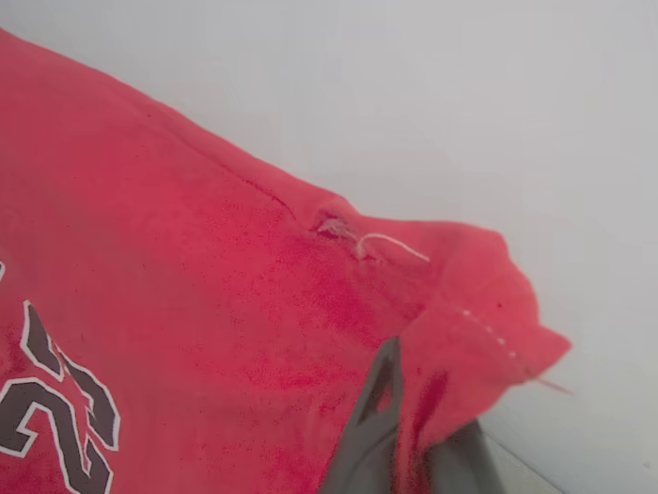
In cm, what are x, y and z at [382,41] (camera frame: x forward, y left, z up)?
(37.3, -4.2, 16.2)

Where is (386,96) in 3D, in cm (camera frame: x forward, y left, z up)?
(39.7, -4.9, 12.7)

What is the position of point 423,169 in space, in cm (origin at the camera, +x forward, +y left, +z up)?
(41.4, -8.5, 6.9)

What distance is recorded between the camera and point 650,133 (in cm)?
28.8

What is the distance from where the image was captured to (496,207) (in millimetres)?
389

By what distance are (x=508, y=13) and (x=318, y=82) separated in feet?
0.591

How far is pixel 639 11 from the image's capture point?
25.9cm

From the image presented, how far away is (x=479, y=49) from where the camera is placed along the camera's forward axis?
1.084 ft

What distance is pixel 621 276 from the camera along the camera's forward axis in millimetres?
352

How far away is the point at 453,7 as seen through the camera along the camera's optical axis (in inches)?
12.84

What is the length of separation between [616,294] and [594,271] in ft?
0.090

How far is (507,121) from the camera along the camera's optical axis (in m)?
0.345

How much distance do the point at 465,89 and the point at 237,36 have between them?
22.7 cm

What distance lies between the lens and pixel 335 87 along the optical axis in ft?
1.388

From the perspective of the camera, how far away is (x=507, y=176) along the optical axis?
1.209ft

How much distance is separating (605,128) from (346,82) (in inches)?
8.53
